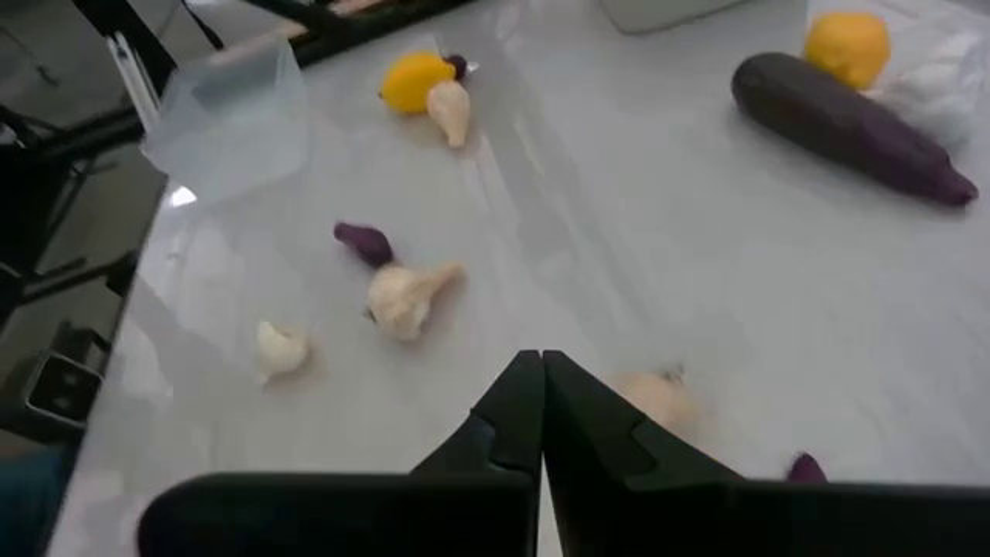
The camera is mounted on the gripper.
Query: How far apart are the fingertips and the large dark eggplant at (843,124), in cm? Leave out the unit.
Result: 29.3
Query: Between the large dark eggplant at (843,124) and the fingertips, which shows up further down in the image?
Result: the fingertips
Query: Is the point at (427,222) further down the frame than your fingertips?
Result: no
